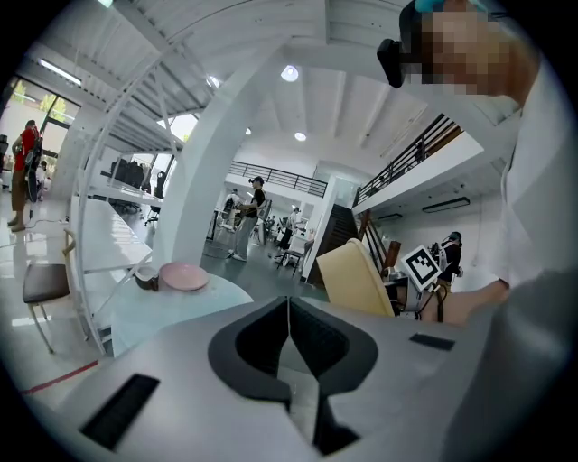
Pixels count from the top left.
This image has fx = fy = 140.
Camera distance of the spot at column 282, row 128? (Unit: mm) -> 6226 millimetres
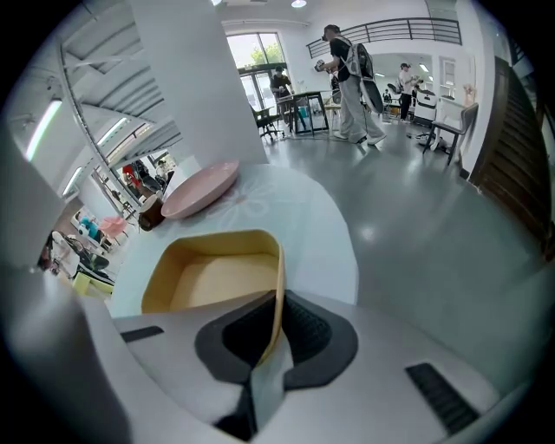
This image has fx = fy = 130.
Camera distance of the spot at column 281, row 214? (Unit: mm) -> 210 millimetres
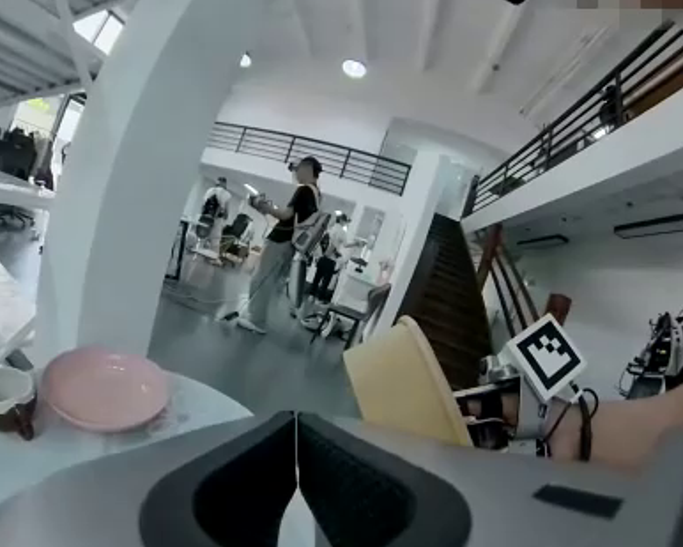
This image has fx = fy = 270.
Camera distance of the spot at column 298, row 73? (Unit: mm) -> 5875 millimetres
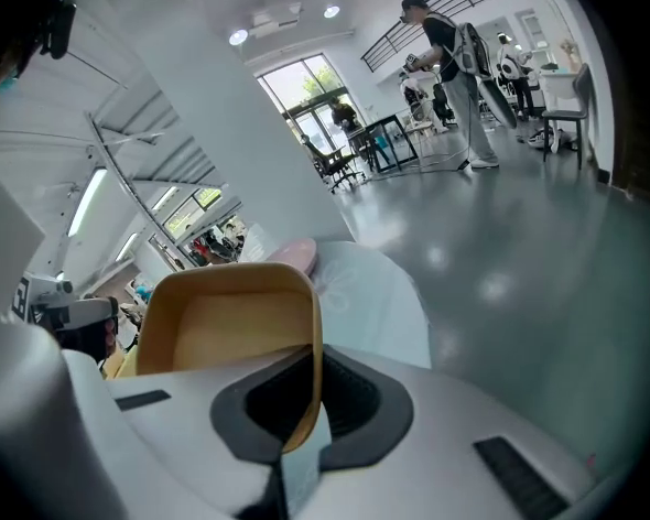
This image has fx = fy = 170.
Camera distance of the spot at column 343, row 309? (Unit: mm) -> 275 millimetres
